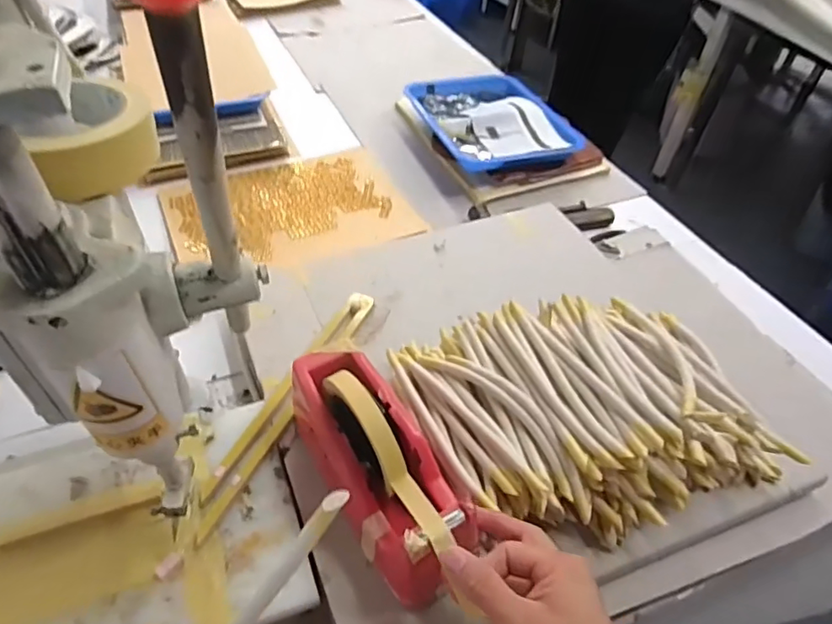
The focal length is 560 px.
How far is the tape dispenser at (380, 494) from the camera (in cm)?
43.8
